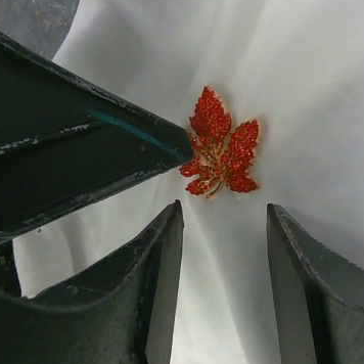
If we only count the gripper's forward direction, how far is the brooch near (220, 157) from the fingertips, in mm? 28
